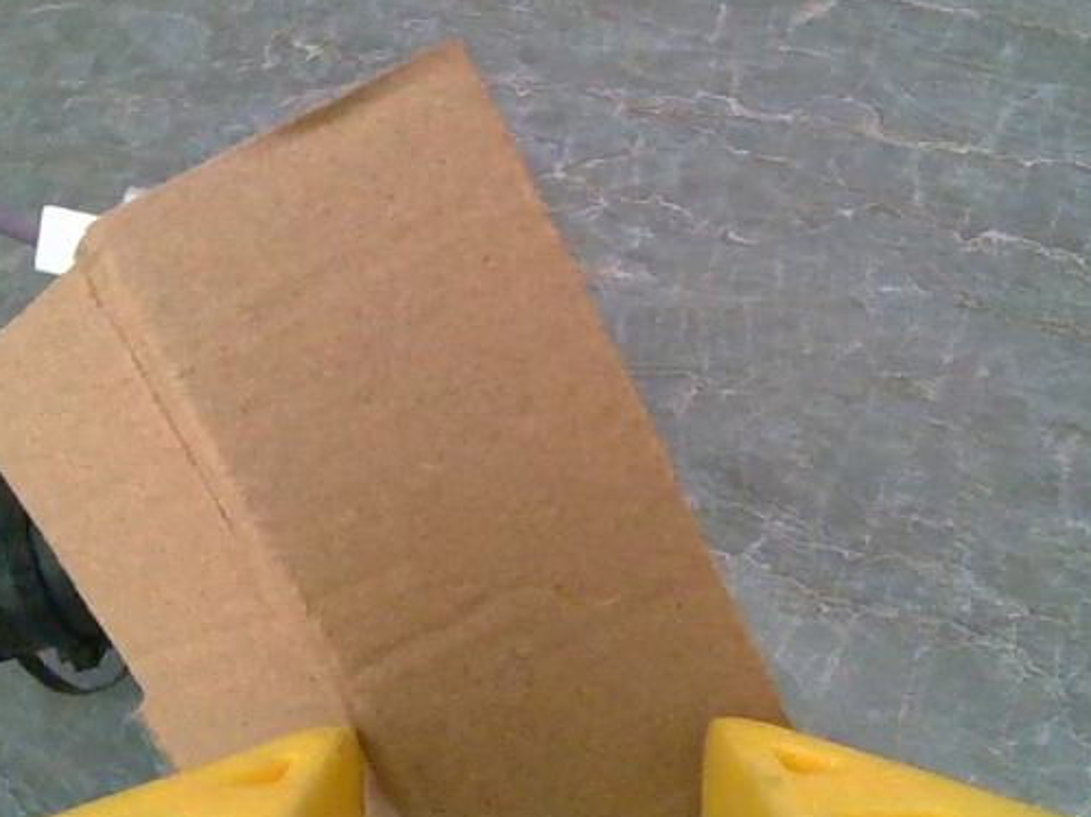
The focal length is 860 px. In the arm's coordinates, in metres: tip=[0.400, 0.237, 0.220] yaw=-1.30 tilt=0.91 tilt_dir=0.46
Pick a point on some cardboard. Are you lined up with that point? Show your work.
Cardboard: at (324, 435)
Where the gripper would land if lowered straight down: (534, 763)
Gap right in the picture: about -0.015 m
Gap up in the picture: about 0.029 m
Picture right, in the arm's axes = (cos(yaw), sin(yaw)) = (cos(-1.30), sin(-1.30)) = (0.267, -0.964)
Picture up, in the arm's axes = (-sin(yaw), cos(yaw)) = (0.964, 0.267)
Move = gap right * picture right + gap up * picture up = -0.015 * (0.267, -0.964) + 0.029 * (0.964, 0.267) = (0.024, 0.022) m
New position = tip + move = (0.400, 0.237) + (0.024, 0.022) = (0.424, 0.259) m
Distance to move = sqrt(0.024^2 + 0.022^2) = 0.033 m
Lined up (within 0.02 m)? 0.033 >= 0.02, so no
